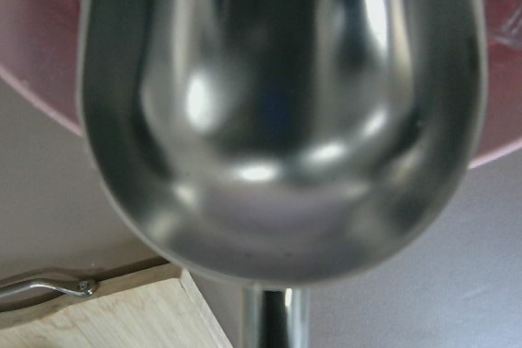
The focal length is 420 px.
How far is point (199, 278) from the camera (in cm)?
28.1
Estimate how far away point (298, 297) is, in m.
0.107
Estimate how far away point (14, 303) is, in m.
0.300
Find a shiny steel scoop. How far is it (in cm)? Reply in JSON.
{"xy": [282, 123], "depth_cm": 11.9}
